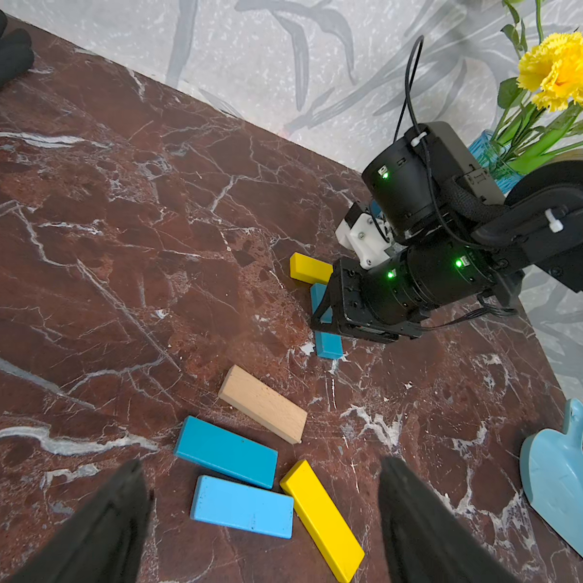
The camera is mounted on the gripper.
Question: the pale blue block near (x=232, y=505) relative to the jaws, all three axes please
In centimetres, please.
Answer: left: 2.3 centimeters; down: 17.8 centimeters; forward: 10.1 centimeters

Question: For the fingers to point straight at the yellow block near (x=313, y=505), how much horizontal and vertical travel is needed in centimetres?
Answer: right: 4.8 centimeters; down: 20.8 centimeters

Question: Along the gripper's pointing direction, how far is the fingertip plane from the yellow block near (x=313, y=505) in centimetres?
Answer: 11.9 centimeters

